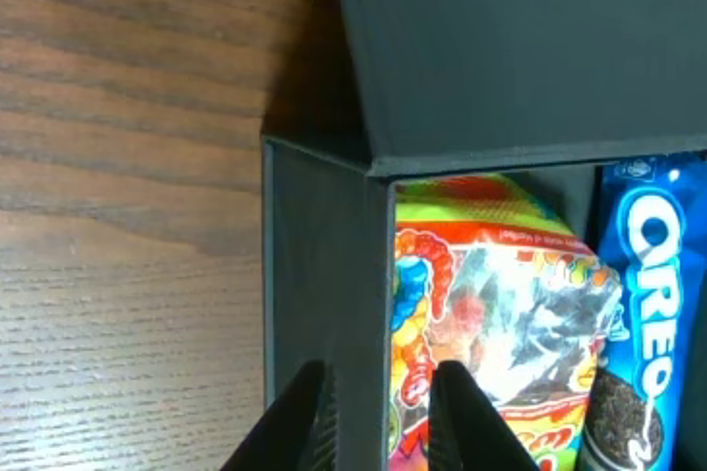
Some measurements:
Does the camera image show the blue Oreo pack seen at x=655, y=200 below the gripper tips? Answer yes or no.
no
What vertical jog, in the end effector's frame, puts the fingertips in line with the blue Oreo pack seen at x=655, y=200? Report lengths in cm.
down: 5.4
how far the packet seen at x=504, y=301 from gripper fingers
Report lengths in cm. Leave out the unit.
14.0
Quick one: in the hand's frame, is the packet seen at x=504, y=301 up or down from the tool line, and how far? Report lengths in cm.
down: 7.0
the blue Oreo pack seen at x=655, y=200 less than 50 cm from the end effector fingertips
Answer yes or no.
yes
